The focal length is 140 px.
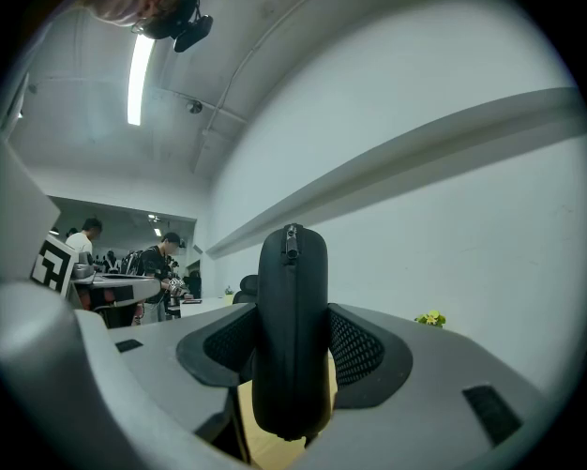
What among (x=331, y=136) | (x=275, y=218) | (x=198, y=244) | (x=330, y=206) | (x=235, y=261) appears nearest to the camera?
(x=331, y=136)

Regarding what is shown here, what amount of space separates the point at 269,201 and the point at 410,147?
81.0cm

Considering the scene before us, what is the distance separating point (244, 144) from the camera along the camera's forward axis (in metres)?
1.51

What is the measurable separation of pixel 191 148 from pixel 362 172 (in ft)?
9.91

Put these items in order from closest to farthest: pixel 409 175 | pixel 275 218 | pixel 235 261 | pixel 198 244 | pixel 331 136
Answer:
pixel 409 175 < pixel 331 136 < pixel 275 218 < pixel 235 261 < pixel 198 244

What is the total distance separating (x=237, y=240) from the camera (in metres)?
1.63

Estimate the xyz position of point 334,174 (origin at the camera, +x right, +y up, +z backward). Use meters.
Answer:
(0.187, 0.278, -0.603)

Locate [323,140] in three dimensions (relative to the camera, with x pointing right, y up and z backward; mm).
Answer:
(156, 481, -631)

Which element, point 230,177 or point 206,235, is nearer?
point 230,177

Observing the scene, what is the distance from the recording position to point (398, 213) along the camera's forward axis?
506mm

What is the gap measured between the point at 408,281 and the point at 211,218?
2600 millimetres

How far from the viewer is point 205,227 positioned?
8.271 feet

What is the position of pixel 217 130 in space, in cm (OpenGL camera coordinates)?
(-117.0, 160.4, -171.7)

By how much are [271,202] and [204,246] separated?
7.205 feet

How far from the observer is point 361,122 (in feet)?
1.60

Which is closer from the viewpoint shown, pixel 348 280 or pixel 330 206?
pixel 348 280

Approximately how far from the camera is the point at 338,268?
69.3cm

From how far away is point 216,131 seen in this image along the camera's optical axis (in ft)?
5.63

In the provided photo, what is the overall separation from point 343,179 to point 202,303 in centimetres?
175.2

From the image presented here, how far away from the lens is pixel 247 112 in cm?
152.7

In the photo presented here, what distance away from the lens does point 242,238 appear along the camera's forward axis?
1539 mm

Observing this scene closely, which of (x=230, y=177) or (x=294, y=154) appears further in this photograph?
(x=230, y=177)

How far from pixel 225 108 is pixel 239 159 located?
0.84 m
